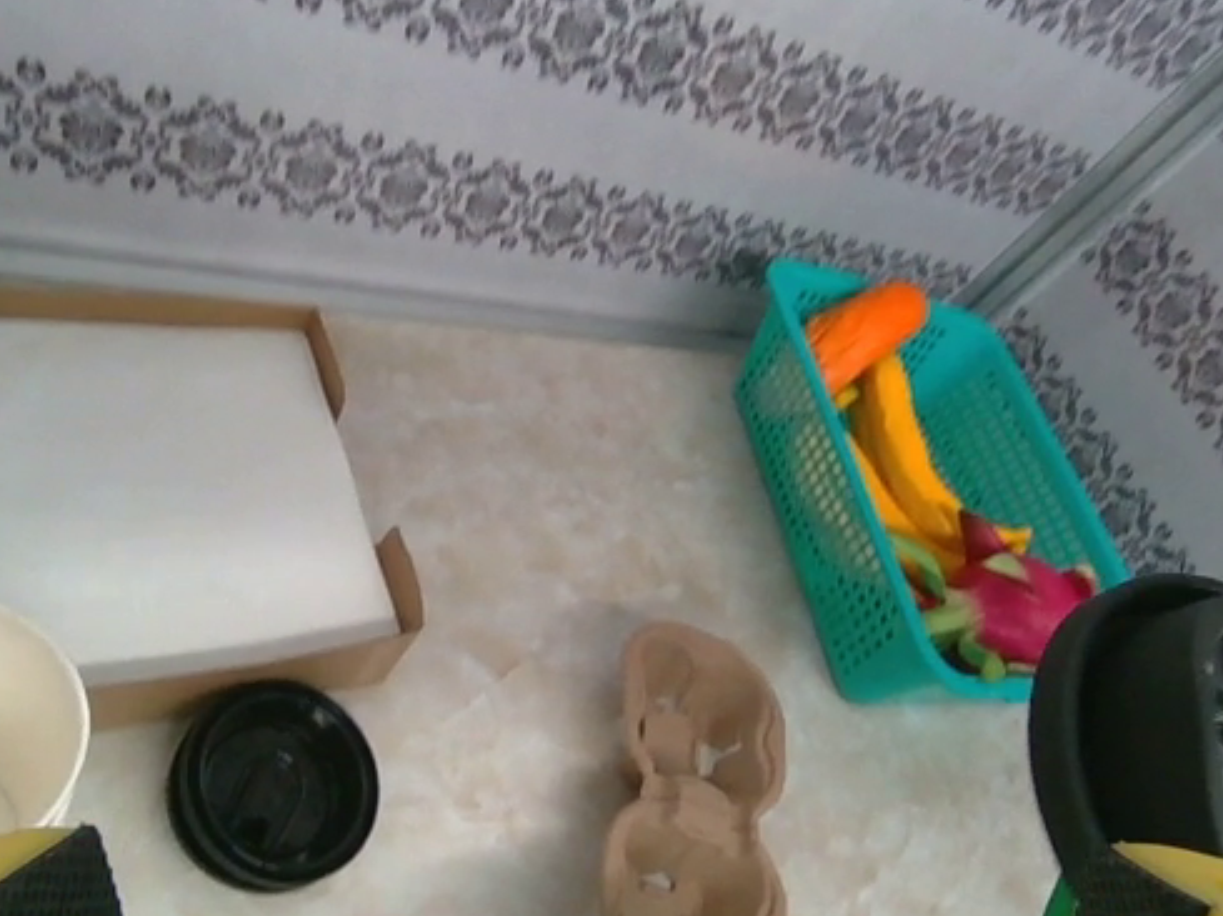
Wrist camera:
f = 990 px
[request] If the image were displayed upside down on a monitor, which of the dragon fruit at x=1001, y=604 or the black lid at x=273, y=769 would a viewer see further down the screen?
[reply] the dragon fruit
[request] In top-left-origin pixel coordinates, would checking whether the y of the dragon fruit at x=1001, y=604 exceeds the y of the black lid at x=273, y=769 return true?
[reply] no
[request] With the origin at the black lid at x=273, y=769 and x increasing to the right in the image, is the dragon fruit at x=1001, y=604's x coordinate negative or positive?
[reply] positive
